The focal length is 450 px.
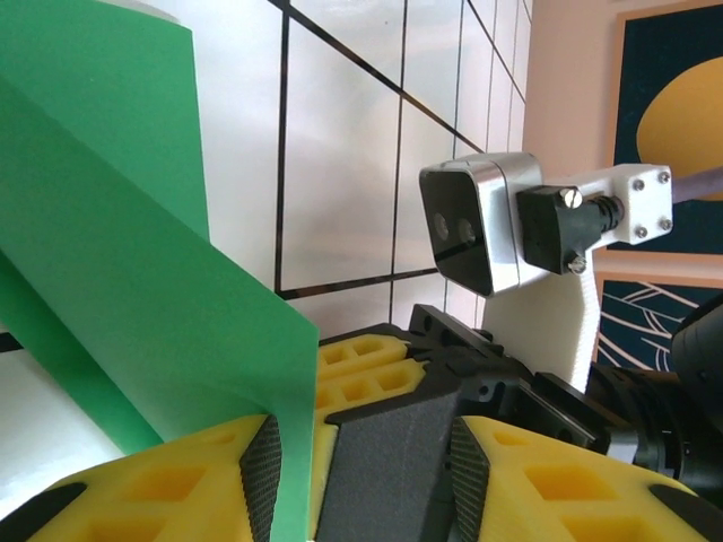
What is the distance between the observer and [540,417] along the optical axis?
0.423 ft

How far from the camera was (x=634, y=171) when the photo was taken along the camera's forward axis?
12.5 centimetres

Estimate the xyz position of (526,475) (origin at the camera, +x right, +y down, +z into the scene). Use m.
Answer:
(0.026, 0.031, 0.068)

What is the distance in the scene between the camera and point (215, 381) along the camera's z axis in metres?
0.091

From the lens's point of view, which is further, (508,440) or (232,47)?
(232,47)

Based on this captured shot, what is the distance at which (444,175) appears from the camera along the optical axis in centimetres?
14.3

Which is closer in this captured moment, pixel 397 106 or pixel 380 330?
pixel 380 330

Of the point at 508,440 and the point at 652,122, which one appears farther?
the point at 652,122

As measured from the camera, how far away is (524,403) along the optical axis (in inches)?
5.26

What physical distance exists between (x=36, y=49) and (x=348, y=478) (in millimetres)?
119

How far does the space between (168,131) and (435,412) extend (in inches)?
4.05

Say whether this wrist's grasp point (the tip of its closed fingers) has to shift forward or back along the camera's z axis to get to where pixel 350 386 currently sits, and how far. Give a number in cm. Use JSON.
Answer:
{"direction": "forward", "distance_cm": 3.9}

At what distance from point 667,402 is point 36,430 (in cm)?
19.5

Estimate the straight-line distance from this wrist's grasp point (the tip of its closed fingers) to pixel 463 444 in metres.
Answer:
0.020

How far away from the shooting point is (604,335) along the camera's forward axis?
2.027ft

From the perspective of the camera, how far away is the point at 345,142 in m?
0.194

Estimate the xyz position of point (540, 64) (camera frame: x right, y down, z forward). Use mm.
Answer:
(258, -297, 631)

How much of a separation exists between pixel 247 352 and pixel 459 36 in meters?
0.310

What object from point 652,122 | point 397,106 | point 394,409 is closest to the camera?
point 394,409

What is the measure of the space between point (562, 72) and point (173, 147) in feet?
2.144

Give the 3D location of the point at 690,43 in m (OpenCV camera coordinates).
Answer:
(0.419, -0.292, 0.561)

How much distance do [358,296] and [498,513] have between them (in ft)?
0.507

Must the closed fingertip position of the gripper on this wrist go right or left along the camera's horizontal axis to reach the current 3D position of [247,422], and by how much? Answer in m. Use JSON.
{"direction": "left", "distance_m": 0.023}

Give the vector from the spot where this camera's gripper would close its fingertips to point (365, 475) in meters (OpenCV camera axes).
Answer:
(0.000, 0.019, 0.024)

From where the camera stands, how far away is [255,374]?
90 mm

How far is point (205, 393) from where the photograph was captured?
0.305 ft

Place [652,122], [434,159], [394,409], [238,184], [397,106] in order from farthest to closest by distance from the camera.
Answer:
[652,122]
[434,159]
[397,106]
[238,184]
[394,409]
